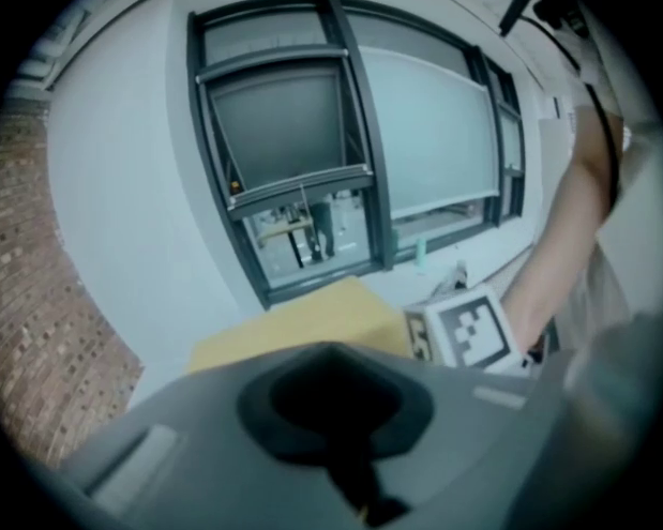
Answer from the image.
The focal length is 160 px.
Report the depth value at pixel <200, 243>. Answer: That's 54.4 cm.
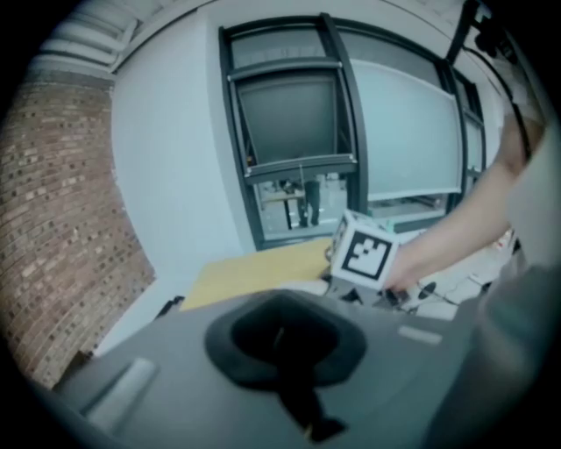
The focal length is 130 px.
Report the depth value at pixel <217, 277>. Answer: That's 46.5 cm.
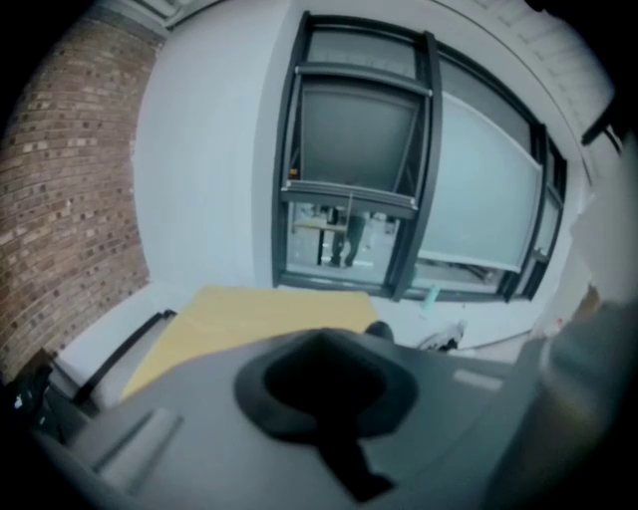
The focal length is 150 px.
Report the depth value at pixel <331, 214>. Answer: That's 112.3 cm.
